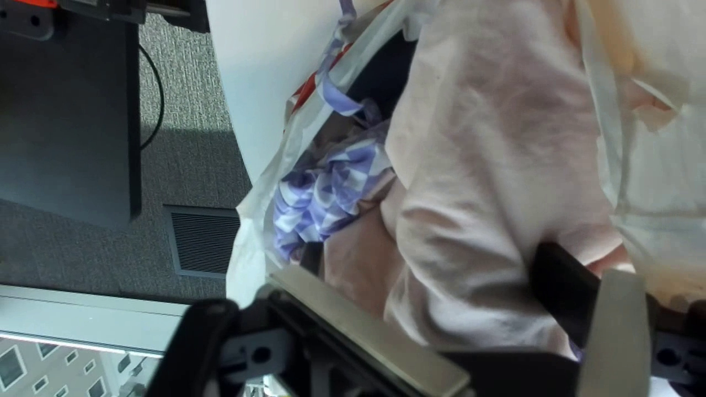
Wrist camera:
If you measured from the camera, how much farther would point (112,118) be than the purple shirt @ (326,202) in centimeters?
11.7
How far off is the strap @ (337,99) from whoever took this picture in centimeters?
15.9
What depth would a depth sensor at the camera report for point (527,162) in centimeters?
14.2
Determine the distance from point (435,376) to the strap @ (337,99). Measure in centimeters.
11.4
